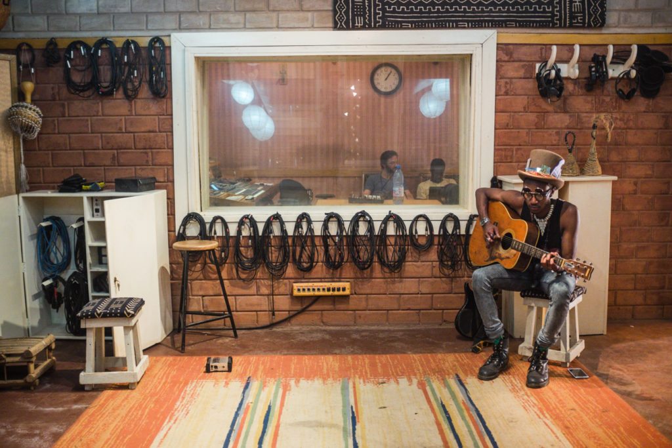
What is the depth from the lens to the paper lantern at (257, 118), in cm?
612.1
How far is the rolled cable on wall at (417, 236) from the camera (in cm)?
599.6
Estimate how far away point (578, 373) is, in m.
4.820
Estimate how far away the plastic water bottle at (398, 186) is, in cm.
616.8
